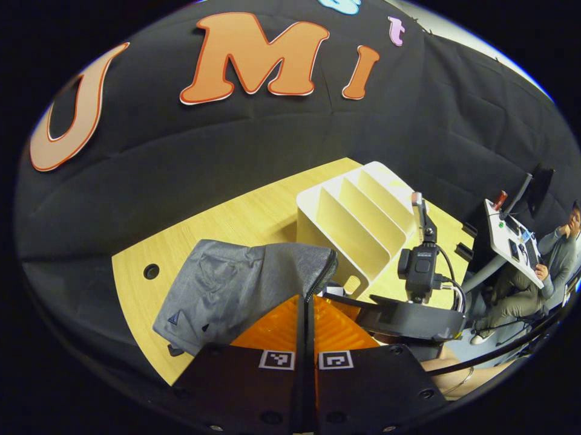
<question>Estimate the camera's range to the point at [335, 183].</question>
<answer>48.4 cm</answer>
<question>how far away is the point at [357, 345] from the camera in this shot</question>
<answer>7.3 cm</answer>
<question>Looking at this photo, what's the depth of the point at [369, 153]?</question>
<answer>105.1 cm</answer>
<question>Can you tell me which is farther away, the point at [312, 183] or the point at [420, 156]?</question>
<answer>The point at [420, 156]</answer>
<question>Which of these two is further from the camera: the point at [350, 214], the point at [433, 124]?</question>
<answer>The point at [433, 124]</answer>
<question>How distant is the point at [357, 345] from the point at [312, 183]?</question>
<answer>71.8 cm</answer>
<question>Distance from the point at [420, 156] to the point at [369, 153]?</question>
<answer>38.6 cm</answer>
